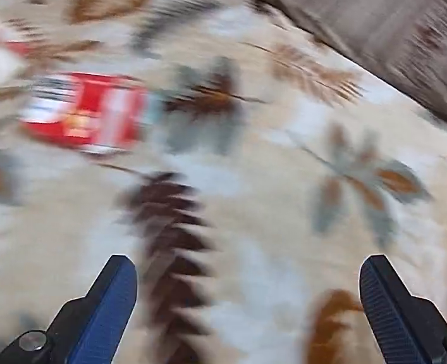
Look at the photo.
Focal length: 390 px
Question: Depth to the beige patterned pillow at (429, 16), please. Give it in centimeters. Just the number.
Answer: 54

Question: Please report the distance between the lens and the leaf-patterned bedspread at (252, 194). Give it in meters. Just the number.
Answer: 0.31

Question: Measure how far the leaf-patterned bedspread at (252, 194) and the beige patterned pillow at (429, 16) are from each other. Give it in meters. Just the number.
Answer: 0.48

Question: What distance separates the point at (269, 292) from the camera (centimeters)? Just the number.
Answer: 25

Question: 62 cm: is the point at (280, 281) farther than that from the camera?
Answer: no

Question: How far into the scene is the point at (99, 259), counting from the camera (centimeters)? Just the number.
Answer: 23

